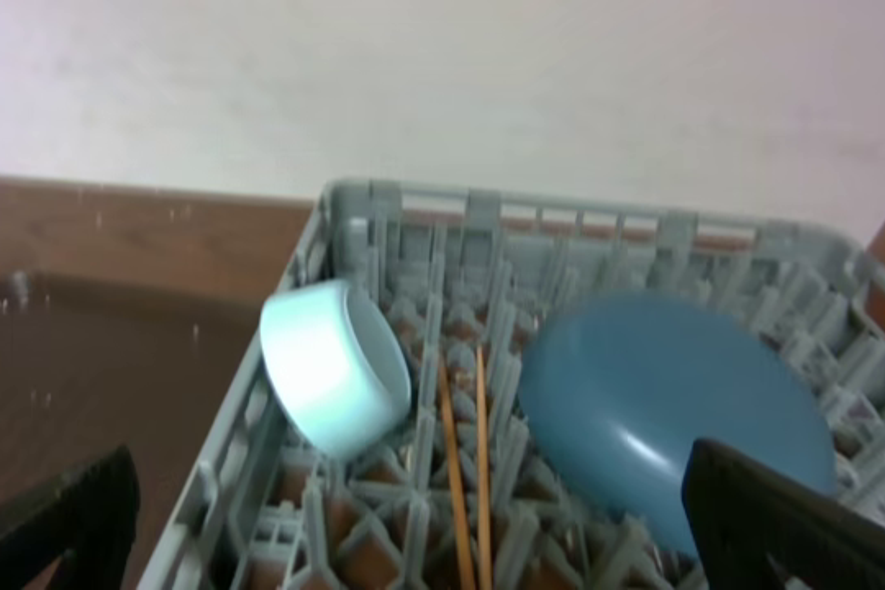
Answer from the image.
My fingers vs the light blue cup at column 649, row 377: how far apart, left to right? right: 5.6 in
you're the gripper. is the white bowl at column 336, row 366 less than 4.2 in from your fingertips? (yes/no) no
What is the forward (approach-axis) distance from the jaw tips to the light blue cup? 7.8 in
